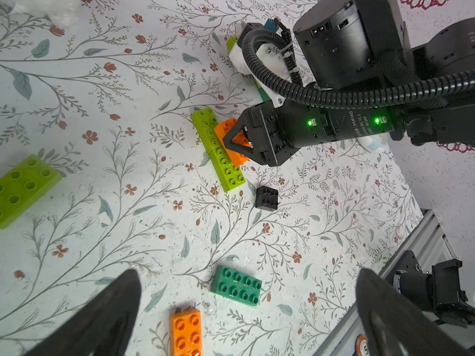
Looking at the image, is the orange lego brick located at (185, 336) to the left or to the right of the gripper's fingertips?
left
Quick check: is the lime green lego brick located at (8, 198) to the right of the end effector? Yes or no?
no
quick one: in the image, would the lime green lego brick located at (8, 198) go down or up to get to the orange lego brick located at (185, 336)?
down
